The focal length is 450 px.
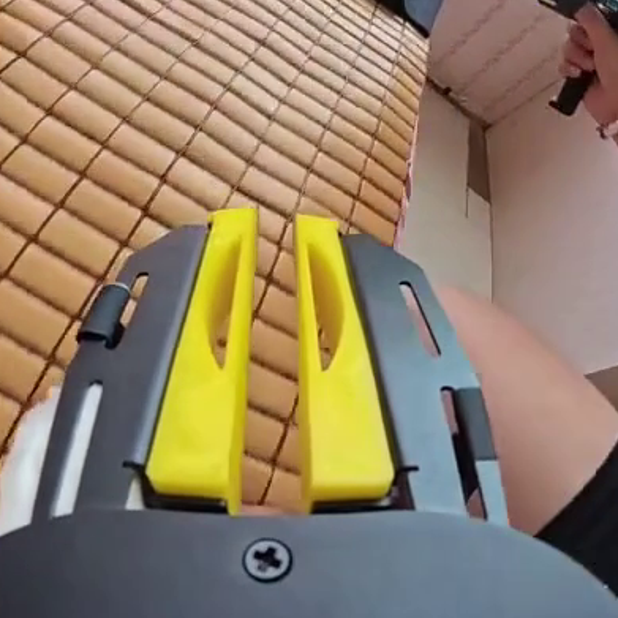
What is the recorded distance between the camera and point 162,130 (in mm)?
257

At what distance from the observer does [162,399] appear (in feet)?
0.245

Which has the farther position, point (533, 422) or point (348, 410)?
point (533, 422)

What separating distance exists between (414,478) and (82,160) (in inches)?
9.49

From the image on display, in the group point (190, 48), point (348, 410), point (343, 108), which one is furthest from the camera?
point (343, 108)

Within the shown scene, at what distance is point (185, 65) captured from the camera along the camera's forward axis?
0.280 metres

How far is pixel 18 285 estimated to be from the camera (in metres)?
0.192

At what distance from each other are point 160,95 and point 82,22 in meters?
0.085

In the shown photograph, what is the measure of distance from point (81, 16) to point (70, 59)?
46 mm

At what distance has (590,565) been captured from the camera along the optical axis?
22.6 centimetres

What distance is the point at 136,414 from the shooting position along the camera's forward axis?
2.81 inches

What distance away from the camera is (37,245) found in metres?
0.202

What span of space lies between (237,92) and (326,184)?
0.095m

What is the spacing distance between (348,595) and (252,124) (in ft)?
0.983

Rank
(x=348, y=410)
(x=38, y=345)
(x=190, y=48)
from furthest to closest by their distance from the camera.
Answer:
(x=190, y=48) > (x=38, y=345) > (x=348, y=410)

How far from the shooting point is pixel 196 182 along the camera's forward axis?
0.260 metres

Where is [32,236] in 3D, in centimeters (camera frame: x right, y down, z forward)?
(-14.3, -3.2, 20.2)

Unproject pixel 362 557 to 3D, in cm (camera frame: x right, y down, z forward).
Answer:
(0.7, 3.2, 5.4)

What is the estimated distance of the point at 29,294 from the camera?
195 millimetres

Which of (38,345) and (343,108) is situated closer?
(38,345)

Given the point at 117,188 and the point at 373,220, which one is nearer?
the point at 117,188

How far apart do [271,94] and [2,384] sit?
0.270 metres

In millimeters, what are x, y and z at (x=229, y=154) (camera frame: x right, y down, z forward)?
(-52, -101, 279)
